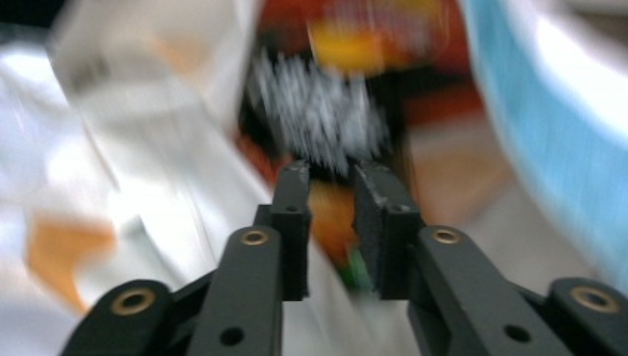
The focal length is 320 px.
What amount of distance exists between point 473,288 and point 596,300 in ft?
0.075

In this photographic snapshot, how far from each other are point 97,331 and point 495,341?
61 mm

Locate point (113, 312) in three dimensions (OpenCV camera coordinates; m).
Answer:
(-0.033, 0.022, 0.052)

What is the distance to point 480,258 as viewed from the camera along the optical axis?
2.53 inches

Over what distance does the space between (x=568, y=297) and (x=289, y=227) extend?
0.055 meters

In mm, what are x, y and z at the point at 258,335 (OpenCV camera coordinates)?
(-8, 24, 48)

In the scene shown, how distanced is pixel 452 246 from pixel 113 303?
0.065 meters

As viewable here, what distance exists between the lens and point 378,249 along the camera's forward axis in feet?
0.260

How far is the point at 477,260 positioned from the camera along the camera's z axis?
0.064 m

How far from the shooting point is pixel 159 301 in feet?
0.179

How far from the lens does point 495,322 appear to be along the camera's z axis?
2.02 inches

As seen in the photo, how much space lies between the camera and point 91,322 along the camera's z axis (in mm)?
51

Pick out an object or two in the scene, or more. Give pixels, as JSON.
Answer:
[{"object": "blue cloth", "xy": [533, 111]}, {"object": "blurred snack bag", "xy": [319, 111]}]

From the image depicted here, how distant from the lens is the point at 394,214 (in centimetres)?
7.6

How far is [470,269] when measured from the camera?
61mm
